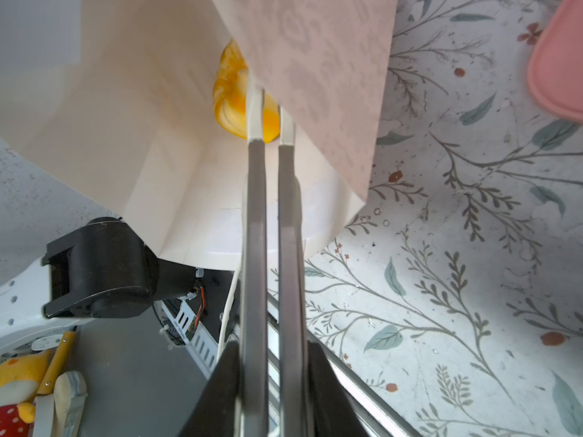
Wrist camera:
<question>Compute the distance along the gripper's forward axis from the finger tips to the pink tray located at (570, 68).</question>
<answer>approximately 11.3 cm</answer>
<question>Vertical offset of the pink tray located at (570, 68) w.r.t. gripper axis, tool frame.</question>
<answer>up by 9.2 cm</answer>
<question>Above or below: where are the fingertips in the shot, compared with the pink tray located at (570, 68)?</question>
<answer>below</answer>
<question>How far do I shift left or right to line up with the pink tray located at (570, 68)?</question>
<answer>right by 18.5 cm</answer>
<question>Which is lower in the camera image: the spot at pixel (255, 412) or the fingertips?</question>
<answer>the spot at pixel (255, 412)</answer>
